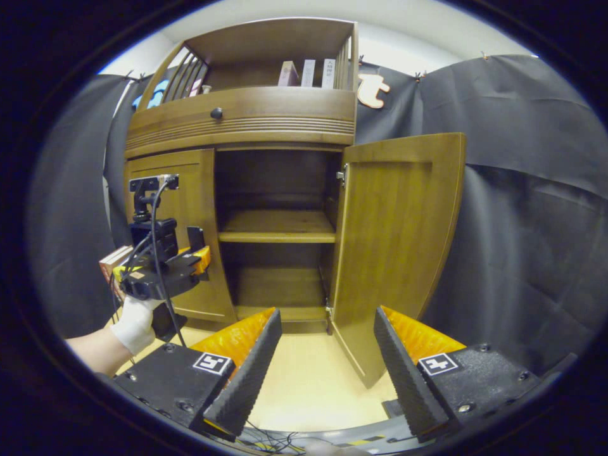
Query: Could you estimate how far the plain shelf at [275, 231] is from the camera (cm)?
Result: ~48.1 centimeters
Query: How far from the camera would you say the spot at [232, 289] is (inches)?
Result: ~26.0 inches
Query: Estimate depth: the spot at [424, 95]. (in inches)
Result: ~30.3 inches
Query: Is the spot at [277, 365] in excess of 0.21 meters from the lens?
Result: yes
